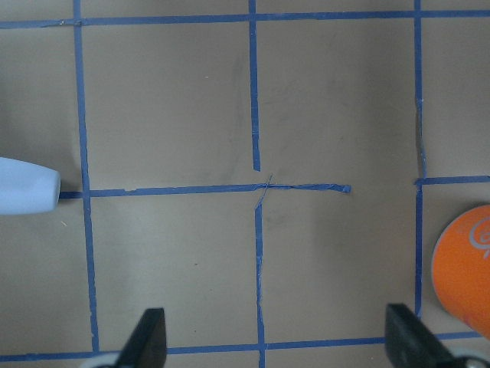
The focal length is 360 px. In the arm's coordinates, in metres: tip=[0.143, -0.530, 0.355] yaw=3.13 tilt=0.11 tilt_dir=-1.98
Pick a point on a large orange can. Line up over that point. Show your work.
Large orange can: pixel (462, 252)
Spot straight below the gripper: (247, 224)
Gap right in the image ≈ 0.277 m
Gap up in the image ≈ -0.037 m
Image right, in the arm's axes = (cos(yaw), sin(yaw)) = (cos(3.13), sin(3.13)) = (-1.000, 0.012)
Image up, in the arm's axes = (-sin(yaw), cos(yaw)) = (-0.012, -1.000)
Move = gap right * image right + gap up * image up = 0.277 * (-1.000, 0.012) + (-0.037) * (-0.012, -1.000) = (-0.277, 0.040) m
Goal = tip + move = (0.143, -0.530) + (-0.277, 0.040) = (-0.134, -0.490) m
Distance to move = sqrt((-0.277)^2 + 0.040^2) = 0.280 m
Lined up before the move (within 0.02 m)? 0.280 >= 0.02, so no
